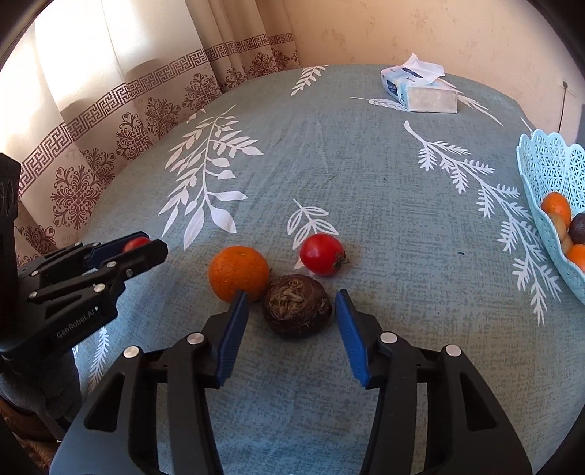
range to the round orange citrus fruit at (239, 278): 125mm.
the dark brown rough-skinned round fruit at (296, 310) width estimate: 39mm.
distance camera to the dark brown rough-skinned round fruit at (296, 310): 112mm.
